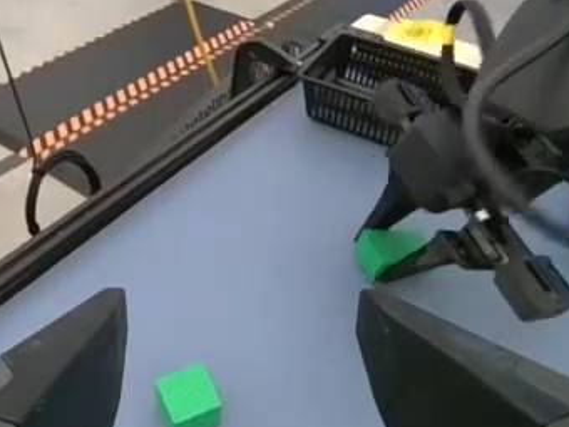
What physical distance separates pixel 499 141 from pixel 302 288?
0.572 feet

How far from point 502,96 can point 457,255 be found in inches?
4.33

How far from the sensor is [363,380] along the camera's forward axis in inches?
14.20

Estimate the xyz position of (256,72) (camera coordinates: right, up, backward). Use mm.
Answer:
(-34, 165, -645)

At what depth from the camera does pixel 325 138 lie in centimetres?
56.4

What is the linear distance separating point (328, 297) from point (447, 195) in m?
0.132

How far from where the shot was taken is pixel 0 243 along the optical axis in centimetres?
150.5

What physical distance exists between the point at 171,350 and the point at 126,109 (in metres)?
1.893

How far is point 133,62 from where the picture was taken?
2.383 metres

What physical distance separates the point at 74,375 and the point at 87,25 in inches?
114.77

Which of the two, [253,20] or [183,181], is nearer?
[183,181]

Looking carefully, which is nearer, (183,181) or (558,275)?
(558,275)

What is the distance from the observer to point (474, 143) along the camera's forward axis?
270 mm

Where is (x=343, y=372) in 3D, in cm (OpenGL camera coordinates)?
(3.7, -10.4, -36.4)

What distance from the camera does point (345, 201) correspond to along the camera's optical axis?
0.493m

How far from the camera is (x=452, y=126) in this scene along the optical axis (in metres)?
0.311

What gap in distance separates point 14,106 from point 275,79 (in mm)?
1823

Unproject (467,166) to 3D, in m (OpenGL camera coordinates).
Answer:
(0.095, 0.025, -0.306)

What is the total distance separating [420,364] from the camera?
0.278 feet

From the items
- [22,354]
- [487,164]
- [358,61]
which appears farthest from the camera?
[358,61]

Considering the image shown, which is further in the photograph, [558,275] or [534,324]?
[534,324]

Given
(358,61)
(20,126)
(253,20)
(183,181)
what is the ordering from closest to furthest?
(183,181)
(358,61)
(20,126)
(253,20)

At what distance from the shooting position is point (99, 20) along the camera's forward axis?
2705mm
